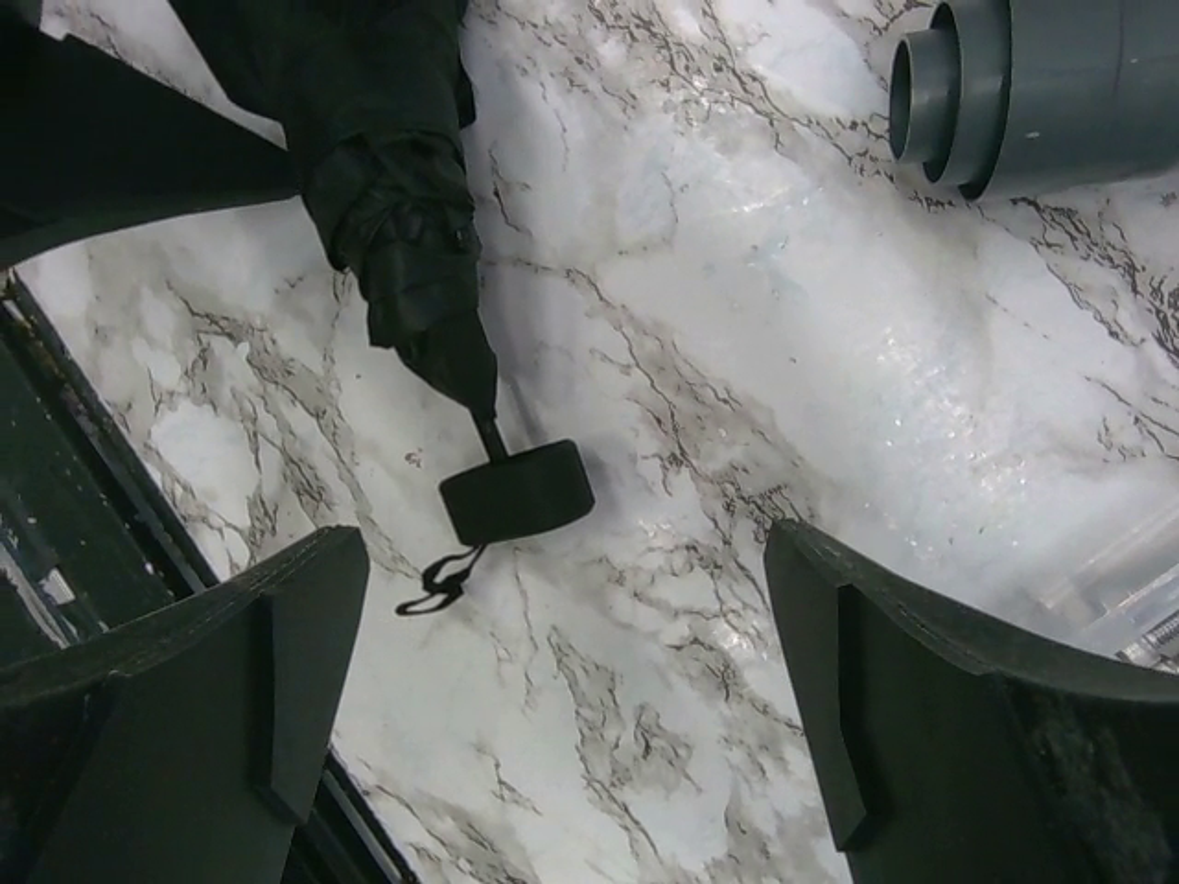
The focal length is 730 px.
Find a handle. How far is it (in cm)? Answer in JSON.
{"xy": [516, 494], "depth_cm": 21.8}
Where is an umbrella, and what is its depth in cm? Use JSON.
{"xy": [396, 203], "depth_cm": 19.7}
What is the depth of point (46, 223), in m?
0.19
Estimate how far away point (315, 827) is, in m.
0.30
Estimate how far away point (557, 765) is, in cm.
26.7
